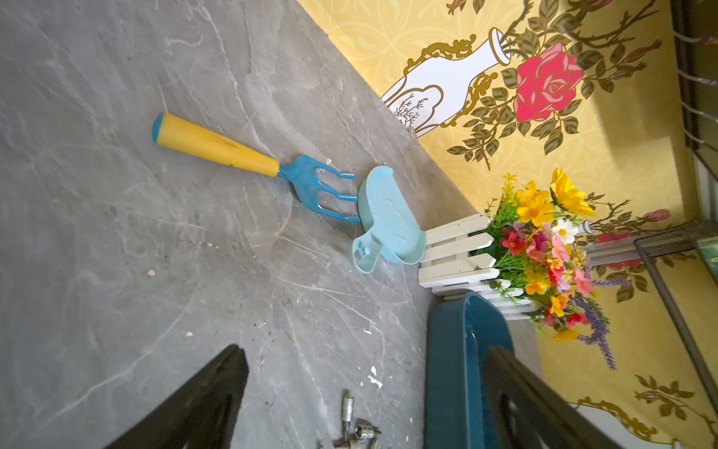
which way does the yellow-handled rake at (178, 134) need to move to get to the light blue dustpan at (392, 237)? left or right?
=> Right.
Is the dark teal storage box at (450, 418) over to the left of my hand? (Y/N)
=> N.
As seen in the frame, should the dark teal storage box at (450, 418) be carried up or down to reach the light blue dustpan at (392, 237)?
=> Up.
If the robot picked up the yellow-handled rake at (178, 134) and carried it to the light blue dustpan at (392, 237), would that object end up farther from the camera or closer to it than where it started?
=> Farther.
If the robot picked up the dark teal storage box at (450, 418), which way would it have to carry it in the image to reach the yellow-handled rake at (178, 134), down or up?
=> Up.
